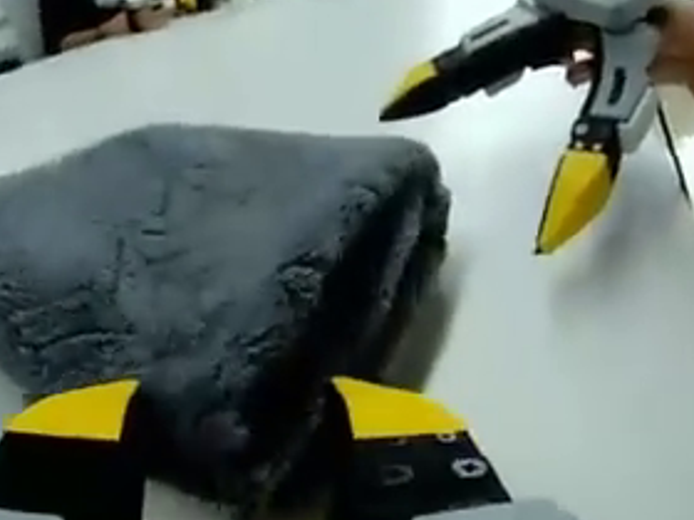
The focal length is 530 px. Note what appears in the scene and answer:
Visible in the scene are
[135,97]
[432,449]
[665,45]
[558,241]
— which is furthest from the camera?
[135,97]

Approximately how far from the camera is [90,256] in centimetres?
15.4

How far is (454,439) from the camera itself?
98mm

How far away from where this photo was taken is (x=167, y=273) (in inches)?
5.87

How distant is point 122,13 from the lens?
120.1cm

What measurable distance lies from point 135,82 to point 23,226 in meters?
0.574

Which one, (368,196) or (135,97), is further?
(135,97)

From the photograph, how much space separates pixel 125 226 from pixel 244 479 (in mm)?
100

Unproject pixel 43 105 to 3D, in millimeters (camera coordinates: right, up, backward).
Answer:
(-405, 200, -598)

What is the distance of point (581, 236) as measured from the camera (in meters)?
0.269

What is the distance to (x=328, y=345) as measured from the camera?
0.144 metres

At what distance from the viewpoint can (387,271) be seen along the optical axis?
176mm

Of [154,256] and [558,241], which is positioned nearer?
[154,256]

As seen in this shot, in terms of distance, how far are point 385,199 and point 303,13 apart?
1.079 metres

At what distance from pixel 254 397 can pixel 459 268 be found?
6.37 inches

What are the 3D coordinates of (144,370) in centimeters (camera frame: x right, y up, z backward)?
(-4.9, -2.9, -12.4)

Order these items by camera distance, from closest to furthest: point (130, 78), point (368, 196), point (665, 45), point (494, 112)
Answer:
point (368, 196) < point (665, 45) < point (494, 112) < point (130, 78)

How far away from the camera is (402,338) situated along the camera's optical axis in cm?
21.8

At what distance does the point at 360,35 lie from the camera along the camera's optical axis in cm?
79.6

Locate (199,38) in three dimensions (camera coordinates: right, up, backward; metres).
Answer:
(-0.284, 0.436, -0.941)

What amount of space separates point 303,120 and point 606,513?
402 millimetres

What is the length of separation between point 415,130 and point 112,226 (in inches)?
11.90

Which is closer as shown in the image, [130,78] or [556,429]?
[556,429]
